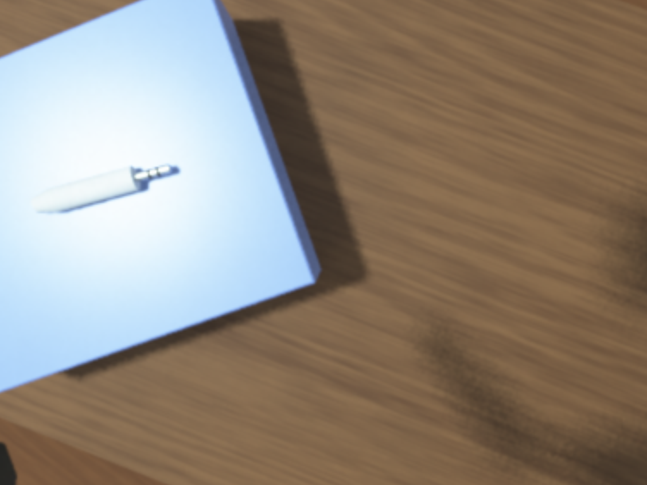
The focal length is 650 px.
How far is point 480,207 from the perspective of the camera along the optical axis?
0.300 metres

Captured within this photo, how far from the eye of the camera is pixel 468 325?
303mm

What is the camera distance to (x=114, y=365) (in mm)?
310

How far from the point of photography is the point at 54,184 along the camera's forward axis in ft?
0.814

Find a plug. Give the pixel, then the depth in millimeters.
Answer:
(93,188), 238 millimeters

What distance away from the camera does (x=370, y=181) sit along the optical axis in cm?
30.1

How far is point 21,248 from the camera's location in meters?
0.250

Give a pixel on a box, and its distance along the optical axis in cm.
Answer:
(114, 248), 24.9 cm

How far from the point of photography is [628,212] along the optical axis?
11.74 inches
